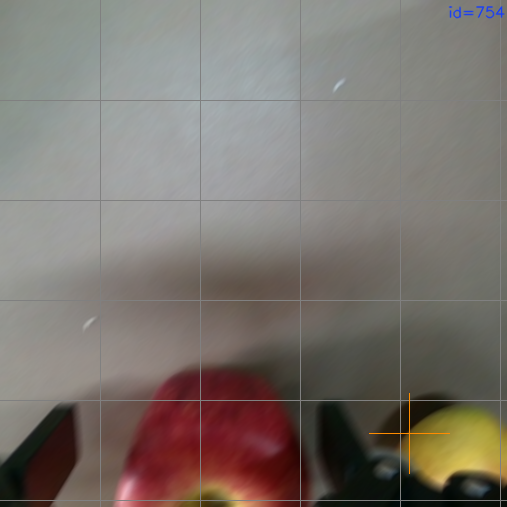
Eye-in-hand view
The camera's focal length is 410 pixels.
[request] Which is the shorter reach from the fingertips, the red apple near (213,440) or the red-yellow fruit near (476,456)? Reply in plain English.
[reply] Of the red-yellow fruit near (476,456) and the red apple near (213,440), the fingertips are closer to the red apple.
